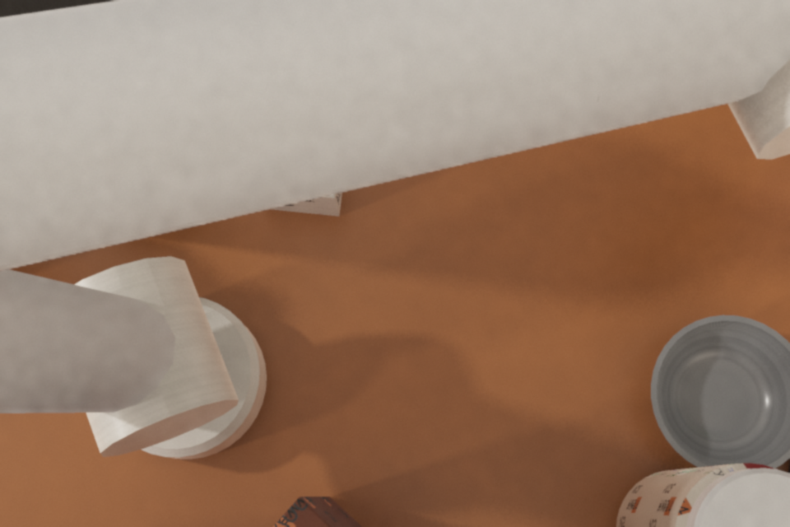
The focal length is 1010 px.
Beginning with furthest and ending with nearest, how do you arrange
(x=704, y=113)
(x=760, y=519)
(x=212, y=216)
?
(x=704, y=113) → (x=760, y=519) → (x=212, y=216)

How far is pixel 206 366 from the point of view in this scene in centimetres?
44.1

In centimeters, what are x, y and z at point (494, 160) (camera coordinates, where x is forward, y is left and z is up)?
(58.5, -5.8, 6.0)

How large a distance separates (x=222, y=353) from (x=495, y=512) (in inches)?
6.63

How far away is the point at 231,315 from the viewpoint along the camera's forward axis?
0.53 m

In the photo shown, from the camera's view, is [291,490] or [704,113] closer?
[291,490]

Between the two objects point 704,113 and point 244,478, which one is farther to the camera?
point 704,113

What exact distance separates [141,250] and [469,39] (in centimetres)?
39.5

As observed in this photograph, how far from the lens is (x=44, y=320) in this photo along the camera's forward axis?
33.4 cm

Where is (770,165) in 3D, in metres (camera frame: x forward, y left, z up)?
(0.582, -0.217, 0.056)

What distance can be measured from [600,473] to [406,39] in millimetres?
385

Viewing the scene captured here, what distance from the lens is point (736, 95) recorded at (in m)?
0.26

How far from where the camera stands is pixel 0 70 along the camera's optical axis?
18.5 centimetres

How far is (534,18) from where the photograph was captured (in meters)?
0.22

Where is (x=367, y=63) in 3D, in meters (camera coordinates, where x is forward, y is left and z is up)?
(0.208, 0.006, 0.041)

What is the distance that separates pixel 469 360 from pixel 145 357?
21.0 centimetres

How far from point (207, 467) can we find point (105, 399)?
165mm

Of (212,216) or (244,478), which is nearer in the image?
(212,216)

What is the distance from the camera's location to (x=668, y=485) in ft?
1.52

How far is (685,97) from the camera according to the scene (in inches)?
9.90

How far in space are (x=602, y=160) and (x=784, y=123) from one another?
324 millimetres

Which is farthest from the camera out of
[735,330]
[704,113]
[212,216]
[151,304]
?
[704,113]

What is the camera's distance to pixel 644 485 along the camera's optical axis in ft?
1.69
